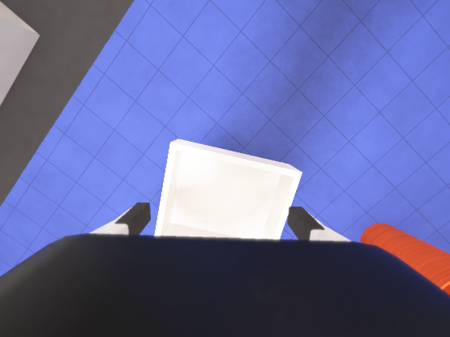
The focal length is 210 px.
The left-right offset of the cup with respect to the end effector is 8.1 in to the right.
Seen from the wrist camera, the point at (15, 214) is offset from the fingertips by 11.5 in to the left.
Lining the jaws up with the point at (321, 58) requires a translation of 4.6 in to the right and 5.4 in up.
